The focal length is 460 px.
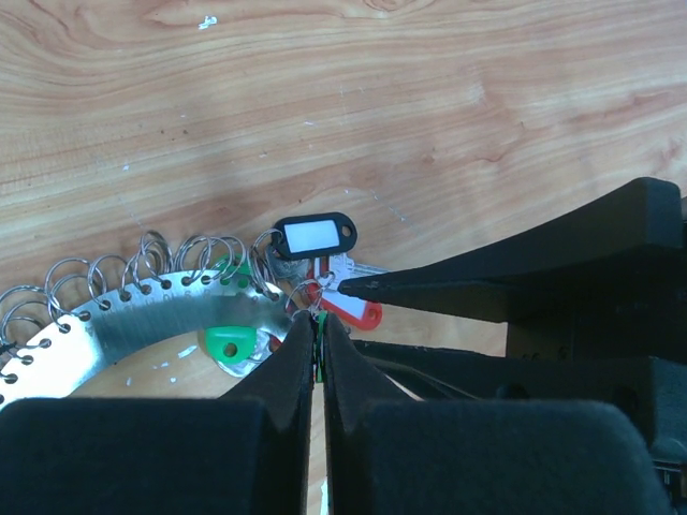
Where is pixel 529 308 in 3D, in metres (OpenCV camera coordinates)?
(0.070, 0.019, 0.177)

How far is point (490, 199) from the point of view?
1.020ft

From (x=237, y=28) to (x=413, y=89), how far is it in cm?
11.1

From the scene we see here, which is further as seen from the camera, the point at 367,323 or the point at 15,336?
the point at 367,323

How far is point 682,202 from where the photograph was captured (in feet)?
0.431

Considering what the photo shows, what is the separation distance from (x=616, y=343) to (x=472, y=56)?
23.4 cm

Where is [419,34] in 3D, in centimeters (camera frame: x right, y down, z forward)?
(4.6, -13.7, 28.7)

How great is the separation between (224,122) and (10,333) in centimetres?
12.6

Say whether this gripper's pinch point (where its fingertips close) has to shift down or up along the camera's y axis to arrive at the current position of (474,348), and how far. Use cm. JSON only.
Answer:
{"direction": "down", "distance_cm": 3.7}

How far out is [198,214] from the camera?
207 millimetres

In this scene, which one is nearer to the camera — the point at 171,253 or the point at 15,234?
the point at 15,234

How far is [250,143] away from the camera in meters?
0.223

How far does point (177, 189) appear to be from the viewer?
20.3 cm

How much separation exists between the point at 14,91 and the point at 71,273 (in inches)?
2.88

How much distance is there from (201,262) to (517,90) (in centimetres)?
25.8

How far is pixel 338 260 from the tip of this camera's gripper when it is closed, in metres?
0.096

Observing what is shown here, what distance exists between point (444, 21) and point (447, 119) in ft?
0.212

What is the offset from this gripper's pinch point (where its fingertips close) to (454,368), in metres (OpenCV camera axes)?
(0.044, 0.017, 0.006)

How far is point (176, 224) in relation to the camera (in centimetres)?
20.2

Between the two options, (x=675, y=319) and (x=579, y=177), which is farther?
(x=579, y=177)

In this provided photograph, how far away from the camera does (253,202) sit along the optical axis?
22.2 cm

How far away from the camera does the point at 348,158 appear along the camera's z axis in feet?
0.829

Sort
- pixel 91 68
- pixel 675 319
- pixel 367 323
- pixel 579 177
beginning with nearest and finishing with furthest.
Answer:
pixel 675 319
pixel 91 68
pixel 367 323
pixel 579 177

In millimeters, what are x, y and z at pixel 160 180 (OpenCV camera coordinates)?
(-80, -34, 199)

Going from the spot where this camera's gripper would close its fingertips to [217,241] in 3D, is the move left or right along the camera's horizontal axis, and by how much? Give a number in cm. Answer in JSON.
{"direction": "left", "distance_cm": 5.0}

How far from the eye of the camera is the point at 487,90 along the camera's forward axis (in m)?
0.317

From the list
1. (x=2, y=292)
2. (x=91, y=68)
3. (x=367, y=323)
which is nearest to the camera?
(x=2, y=292)
